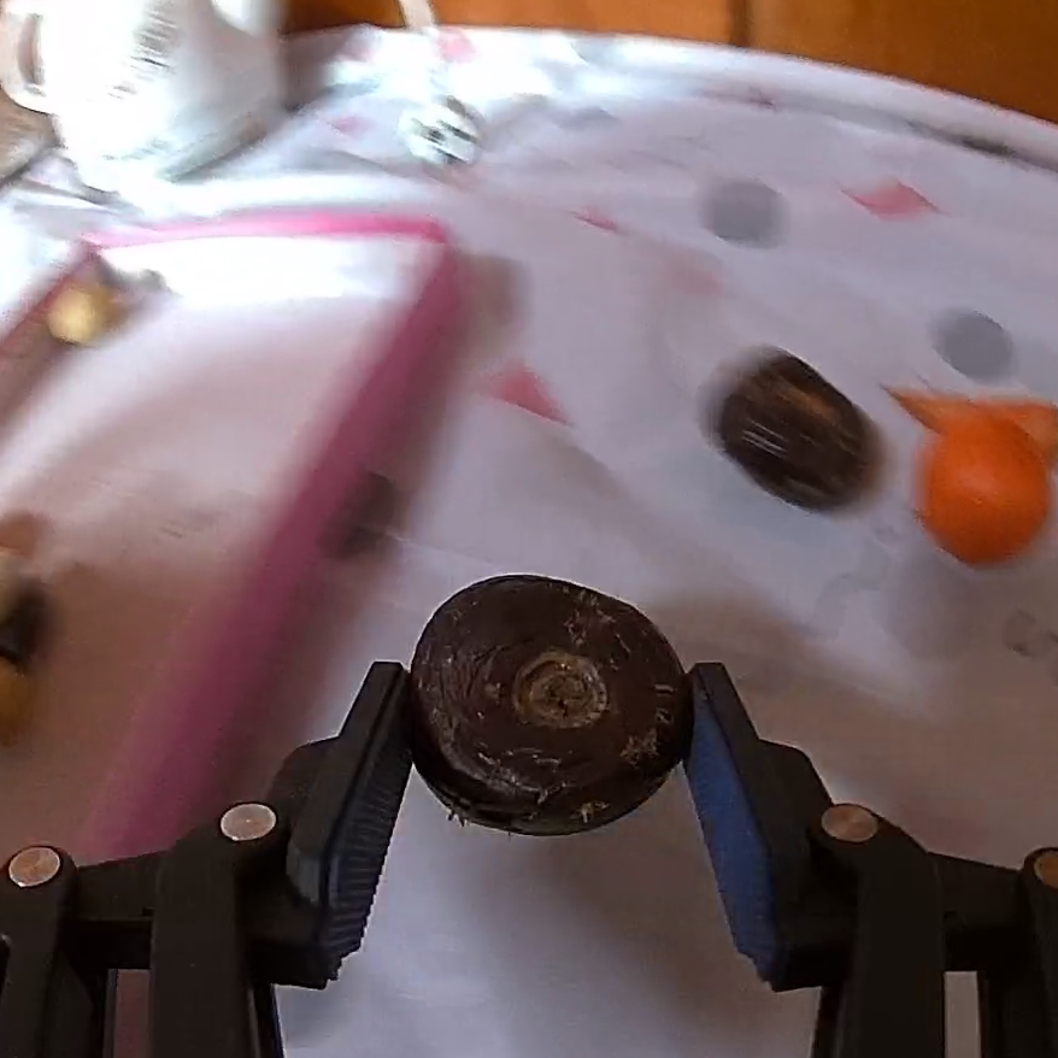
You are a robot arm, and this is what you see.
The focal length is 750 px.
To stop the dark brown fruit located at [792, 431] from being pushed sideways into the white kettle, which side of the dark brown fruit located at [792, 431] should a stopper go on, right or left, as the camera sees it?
left

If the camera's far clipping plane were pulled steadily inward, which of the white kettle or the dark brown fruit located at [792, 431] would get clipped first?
the white kettle

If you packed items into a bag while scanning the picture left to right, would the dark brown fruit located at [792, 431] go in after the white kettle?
yes

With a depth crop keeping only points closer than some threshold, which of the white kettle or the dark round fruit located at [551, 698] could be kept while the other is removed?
the dark round fruit

